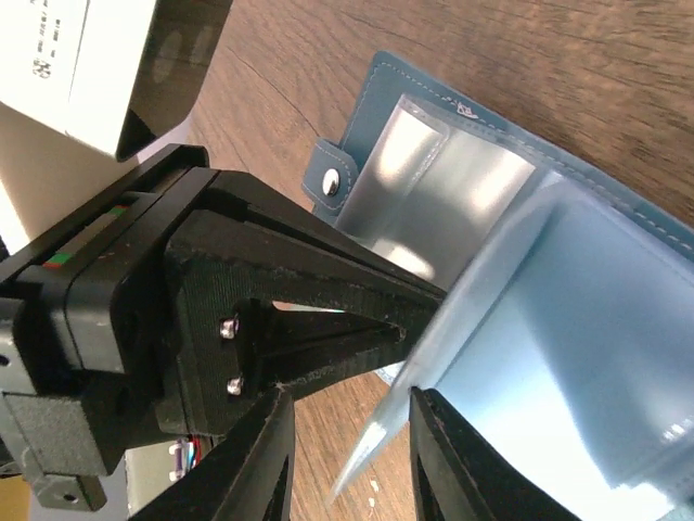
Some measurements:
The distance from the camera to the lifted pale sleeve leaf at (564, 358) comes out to 10.3 cm.
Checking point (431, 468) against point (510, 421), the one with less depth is point (431, 468).
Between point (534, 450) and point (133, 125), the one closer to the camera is point (133, 125).
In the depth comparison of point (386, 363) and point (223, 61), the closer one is point (386, 363).
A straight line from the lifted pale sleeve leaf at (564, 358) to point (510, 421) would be 2.4 cm long.
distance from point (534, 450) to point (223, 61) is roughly 37.9 cm
